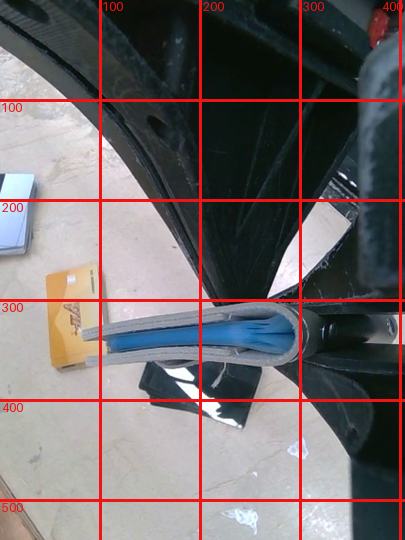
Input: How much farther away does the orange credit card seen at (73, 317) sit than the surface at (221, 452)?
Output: approximately 50mm
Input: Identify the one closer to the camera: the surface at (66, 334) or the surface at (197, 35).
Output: the surface at (197, 35)
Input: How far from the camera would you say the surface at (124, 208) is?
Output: approximately 435mm
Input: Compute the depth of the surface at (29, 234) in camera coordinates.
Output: approximately 432mm
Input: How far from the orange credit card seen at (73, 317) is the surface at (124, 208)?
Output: approximately 129mm
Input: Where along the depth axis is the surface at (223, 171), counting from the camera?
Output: approximately 112mm
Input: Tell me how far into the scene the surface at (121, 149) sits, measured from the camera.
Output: approximately 115mm
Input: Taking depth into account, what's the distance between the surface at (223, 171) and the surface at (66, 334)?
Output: approximately 307mm
